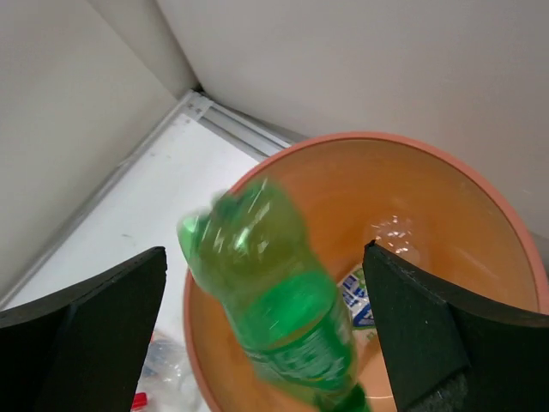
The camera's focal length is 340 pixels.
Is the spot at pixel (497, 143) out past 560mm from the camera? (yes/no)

no

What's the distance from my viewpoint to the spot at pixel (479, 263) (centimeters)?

25.7cm

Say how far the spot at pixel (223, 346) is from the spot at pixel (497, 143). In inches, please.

12.7in

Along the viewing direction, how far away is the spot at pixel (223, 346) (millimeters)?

275mm

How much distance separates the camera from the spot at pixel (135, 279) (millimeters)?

116mm

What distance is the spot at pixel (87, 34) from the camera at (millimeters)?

571mm

